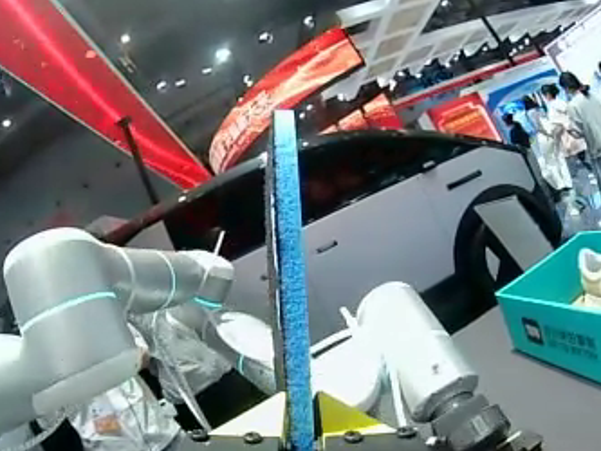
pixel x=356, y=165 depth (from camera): 280 centimeters
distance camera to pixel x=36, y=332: 32 centimeters
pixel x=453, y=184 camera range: 275 centimeters
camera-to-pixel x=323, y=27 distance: 648 centimeters
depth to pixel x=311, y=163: 279 centimeters
